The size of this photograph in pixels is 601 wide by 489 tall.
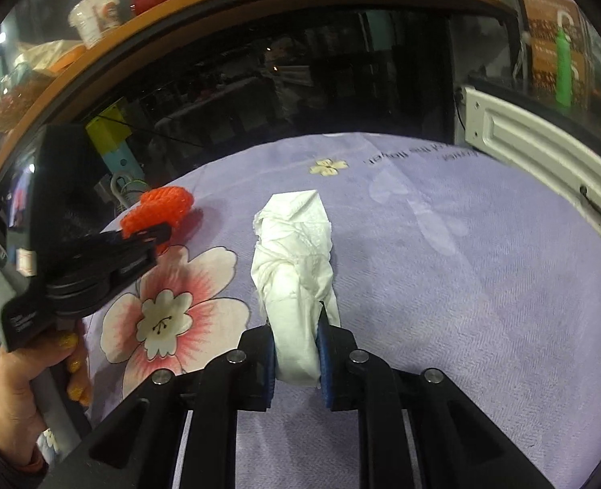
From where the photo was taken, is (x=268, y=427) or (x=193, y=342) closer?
(x=268, y=427)

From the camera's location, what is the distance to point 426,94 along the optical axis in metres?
0.87

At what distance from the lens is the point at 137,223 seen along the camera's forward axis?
0.18 metres

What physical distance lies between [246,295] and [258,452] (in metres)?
0.10

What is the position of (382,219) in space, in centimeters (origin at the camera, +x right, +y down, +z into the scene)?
(6.1, -1.8, 17.7)

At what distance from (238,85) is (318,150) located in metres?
1.41

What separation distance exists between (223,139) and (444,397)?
122.3 centimetres

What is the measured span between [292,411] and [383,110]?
1.30m

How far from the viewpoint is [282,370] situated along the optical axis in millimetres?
91

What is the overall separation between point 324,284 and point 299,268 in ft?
0.05

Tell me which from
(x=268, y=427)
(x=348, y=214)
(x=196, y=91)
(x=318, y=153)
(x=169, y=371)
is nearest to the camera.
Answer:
(x=169, y=371)

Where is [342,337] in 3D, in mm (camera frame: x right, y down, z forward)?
(17, 36, 91)

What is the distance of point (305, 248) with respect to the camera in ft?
0.38

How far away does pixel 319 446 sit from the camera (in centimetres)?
8.8

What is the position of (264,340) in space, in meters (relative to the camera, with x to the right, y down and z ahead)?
(-0.013, 0.036, 0.088)

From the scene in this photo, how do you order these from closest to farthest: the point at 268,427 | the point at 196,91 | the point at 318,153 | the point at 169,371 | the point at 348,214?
the point at 169,371 < the point at 268,427 < the point at 348,214 < the point at 318,153 < the point at 196,91

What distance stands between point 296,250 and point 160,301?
142 mm

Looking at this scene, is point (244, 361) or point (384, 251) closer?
point (244, 361)

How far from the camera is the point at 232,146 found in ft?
3.36

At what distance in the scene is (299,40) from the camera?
1.38m

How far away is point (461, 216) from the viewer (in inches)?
6.19

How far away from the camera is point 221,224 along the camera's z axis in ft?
0.75

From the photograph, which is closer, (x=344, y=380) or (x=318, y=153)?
(x=344, y=380)
